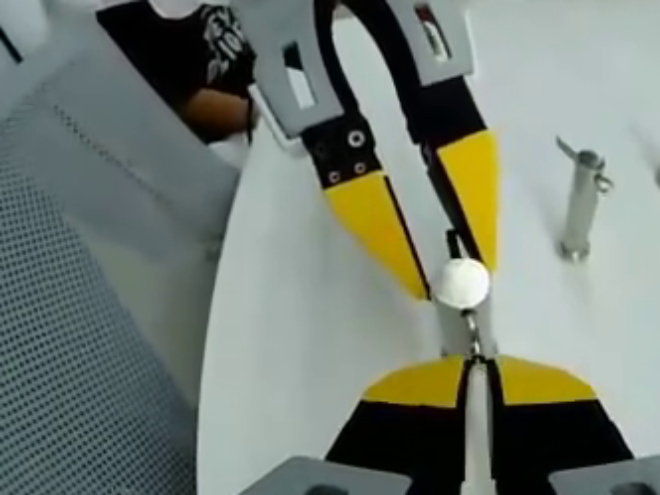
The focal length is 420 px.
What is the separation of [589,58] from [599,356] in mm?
283

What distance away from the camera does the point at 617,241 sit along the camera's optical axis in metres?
0.185

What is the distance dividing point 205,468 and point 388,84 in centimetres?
31.2

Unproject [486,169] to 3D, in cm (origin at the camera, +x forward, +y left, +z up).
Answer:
(13.2, -5.2, 2.6)

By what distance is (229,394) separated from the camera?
202 millimetres

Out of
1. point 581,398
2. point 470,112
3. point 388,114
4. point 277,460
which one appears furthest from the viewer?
point 388,114

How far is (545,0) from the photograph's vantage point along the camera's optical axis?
38.8 centimetres

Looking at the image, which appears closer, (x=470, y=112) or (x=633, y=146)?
(x=470, y=112)

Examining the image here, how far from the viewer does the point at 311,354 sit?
20.4cm

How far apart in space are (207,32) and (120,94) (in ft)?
1.767

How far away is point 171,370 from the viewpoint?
0.233 meters

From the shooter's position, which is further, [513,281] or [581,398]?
[513,281]

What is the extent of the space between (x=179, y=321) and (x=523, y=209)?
21.5 cm

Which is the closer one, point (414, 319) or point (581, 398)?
point (581, 398)

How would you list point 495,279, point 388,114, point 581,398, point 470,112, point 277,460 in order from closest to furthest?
point 581,398 → point 470,112 → point 277,460 → point 495,279 → point 388,114

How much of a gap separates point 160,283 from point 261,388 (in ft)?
0.309

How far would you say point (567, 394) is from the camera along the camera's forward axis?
79 mm

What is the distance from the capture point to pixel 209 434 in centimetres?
19.1

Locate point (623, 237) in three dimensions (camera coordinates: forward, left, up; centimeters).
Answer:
(18.5, -15.3, 0.0)

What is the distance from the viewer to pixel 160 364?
228 mm

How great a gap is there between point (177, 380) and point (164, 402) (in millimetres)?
17

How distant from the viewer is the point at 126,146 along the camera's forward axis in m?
0.247

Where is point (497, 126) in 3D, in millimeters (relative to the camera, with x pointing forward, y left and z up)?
(269, -116, 84)
